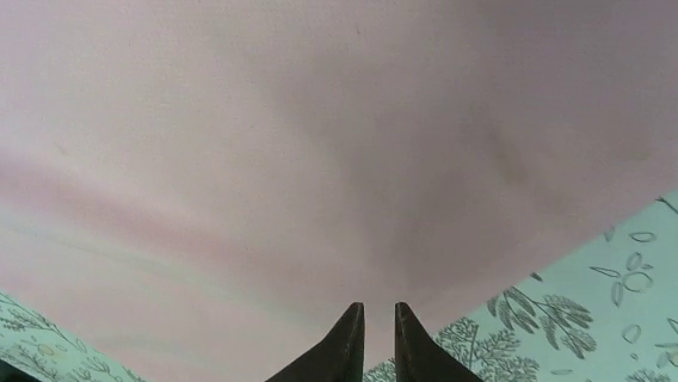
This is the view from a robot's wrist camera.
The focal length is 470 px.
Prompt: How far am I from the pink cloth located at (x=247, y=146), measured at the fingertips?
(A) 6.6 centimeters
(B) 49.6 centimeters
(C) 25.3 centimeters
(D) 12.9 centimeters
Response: A

